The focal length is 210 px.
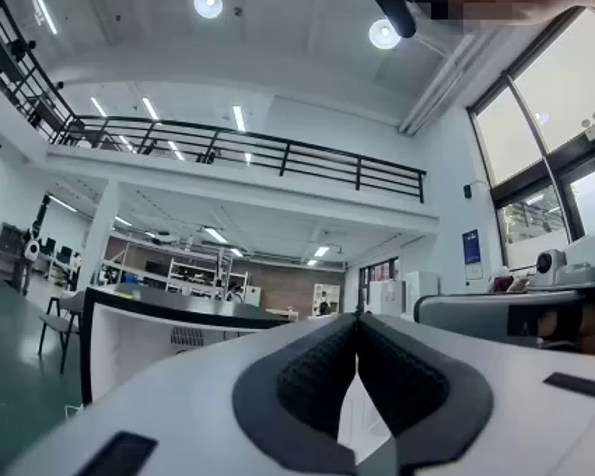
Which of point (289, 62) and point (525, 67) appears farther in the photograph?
point (289, 62)

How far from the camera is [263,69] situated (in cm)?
321.2

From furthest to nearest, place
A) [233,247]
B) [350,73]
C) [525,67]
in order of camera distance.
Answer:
[233,247] > [350,73] > [525,67]

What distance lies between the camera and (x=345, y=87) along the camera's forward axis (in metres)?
3.274

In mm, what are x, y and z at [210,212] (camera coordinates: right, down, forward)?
(-1396, -388, 3419)

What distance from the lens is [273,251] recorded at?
18.400 feet

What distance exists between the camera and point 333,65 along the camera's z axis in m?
3.040

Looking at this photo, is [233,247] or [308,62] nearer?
[308,62]

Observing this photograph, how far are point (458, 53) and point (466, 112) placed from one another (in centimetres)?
103.0

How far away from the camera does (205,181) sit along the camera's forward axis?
2825 mm

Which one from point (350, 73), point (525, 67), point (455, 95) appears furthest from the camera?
point (350, 73)

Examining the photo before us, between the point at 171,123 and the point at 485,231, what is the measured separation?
501.7cm

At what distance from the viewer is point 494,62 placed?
145.0cm

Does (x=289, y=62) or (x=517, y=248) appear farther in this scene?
(x=289, y=62)

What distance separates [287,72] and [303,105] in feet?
2.297

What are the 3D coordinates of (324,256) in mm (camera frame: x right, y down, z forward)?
(660, 488, 5393)

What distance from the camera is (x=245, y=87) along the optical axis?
10.909 ft

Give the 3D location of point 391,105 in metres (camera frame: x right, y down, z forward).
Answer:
(1.713, -2.572, 3.322)

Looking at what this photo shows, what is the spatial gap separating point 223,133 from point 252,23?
197.1 centimetres

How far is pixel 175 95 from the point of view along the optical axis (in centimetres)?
376.0

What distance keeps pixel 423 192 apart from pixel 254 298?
191.29 inches

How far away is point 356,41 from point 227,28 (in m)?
2.239

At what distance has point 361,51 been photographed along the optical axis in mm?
2635
